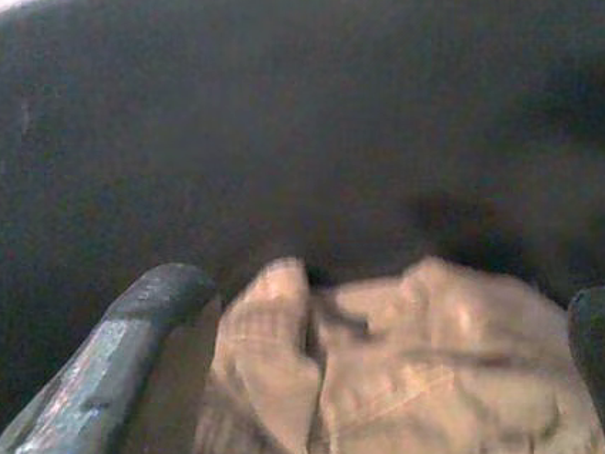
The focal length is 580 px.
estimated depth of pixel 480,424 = 20.8 centimetres.
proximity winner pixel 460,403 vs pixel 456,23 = Pixel 456,23.
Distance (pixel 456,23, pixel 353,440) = 15.0 centimetres.
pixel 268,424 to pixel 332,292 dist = 7.5 centimetres.
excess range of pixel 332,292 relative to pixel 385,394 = 5.0 centimetres.
